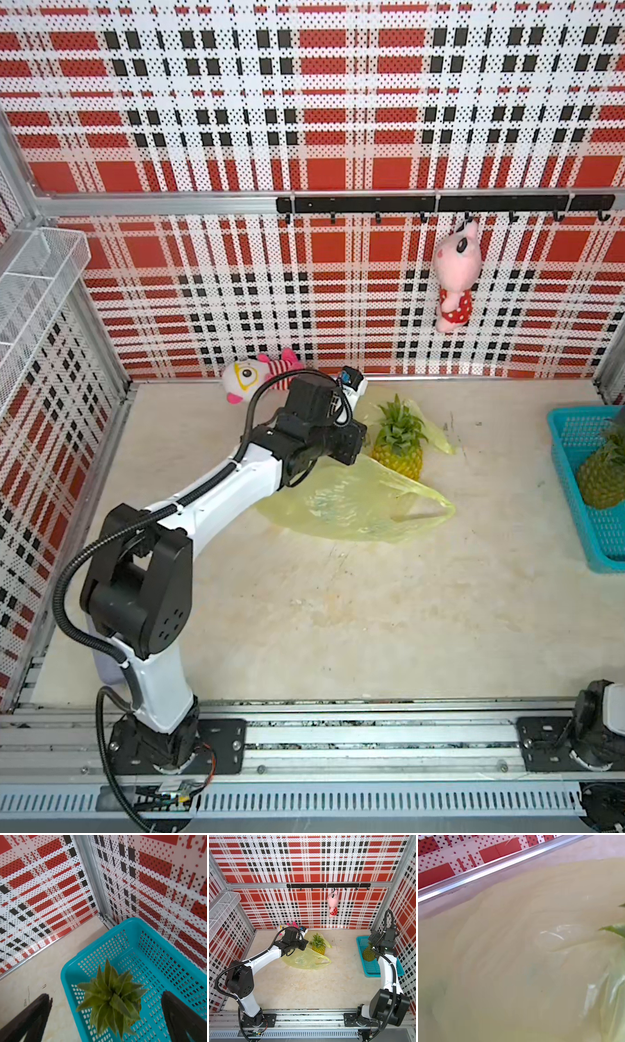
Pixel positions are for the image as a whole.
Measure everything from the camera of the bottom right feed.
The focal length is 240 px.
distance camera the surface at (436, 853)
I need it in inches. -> 16.8
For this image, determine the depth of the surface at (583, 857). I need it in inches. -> 15.7
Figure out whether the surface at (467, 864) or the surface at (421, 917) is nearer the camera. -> surface at (421, 917)
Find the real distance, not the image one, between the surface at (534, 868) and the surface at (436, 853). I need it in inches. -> 5.6
